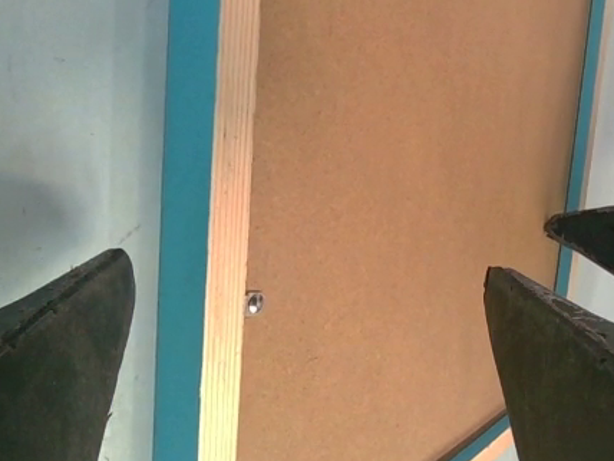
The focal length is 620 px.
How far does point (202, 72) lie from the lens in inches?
6.27

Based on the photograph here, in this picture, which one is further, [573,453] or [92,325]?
[92,325]

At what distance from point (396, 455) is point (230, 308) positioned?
155 mm

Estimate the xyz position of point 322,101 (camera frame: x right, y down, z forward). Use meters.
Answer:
(0.005, -0.044, 0.207)

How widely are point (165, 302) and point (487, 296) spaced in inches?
3.42

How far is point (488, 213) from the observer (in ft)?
1.071

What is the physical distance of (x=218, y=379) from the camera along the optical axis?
0.583 feet

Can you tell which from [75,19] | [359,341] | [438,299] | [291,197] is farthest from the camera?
[438,299]

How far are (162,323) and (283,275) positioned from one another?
0.047m

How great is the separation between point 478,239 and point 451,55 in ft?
0.334

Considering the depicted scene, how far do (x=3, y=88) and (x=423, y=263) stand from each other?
0.644 ft

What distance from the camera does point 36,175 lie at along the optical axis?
143mm

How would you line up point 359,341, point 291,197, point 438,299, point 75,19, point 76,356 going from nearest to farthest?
point 76,356
point 75,19
point 291,197
point 359,341
point 438,299

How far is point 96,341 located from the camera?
129 mm

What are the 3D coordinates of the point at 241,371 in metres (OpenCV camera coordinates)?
(-0.021, 0.045, 0.198)

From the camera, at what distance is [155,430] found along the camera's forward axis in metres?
0.183

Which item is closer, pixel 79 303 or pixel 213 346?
pixel 79 303

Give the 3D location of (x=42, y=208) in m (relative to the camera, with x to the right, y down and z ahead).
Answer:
(-0.063, -0.005, 0.146)

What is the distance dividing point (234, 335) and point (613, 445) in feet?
0.373

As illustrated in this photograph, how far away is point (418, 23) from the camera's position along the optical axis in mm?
245

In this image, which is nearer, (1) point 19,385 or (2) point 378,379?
(1) point 19,385

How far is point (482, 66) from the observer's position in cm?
29.6

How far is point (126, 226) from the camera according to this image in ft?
0.540
